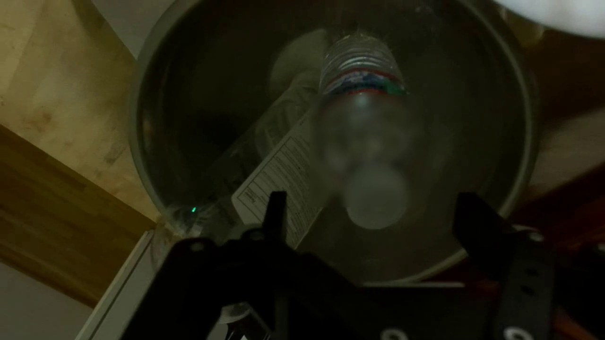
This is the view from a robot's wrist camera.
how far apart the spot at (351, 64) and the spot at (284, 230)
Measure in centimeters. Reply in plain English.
The distance from the spot at (351, 64) to the spot at (284, 230) is 13.7 cm.
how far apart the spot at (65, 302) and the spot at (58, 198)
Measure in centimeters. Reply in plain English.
The distance from the spot at (65, 302) to the spot at (58, 198) is 107.8 cm.
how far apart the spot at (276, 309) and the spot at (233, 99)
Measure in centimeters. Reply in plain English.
The distance from the spot at (276, 309) to the spot at (233, 99) is 24.1 cm.
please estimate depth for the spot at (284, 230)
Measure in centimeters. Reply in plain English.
The spot at (284, 230) has a depth from the camera of 14.3 cm.
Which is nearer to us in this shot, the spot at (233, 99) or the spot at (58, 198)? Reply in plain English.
For the spot at (233, 99) versus the spot at (58, 198), closer to the camera is the spot at (233, 99).
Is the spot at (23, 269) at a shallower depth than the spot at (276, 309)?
no
